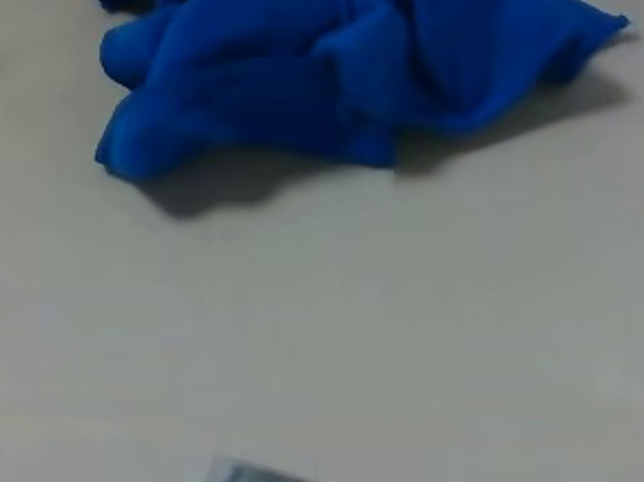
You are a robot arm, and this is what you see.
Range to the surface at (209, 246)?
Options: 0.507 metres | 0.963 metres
0.507 metres
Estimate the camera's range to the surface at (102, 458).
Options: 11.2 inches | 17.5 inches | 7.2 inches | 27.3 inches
17.5 inches
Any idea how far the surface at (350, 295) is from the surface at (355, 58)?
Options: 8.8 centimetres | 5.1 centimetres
8.8 centimetres
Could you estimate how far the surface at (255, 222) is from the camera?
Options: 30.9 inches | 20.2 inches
20.2 inches
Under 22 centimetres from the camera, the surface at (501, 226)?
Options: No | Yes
No
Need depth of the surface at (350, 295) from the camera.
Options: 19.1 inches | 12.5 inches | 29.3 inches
19.1 inches
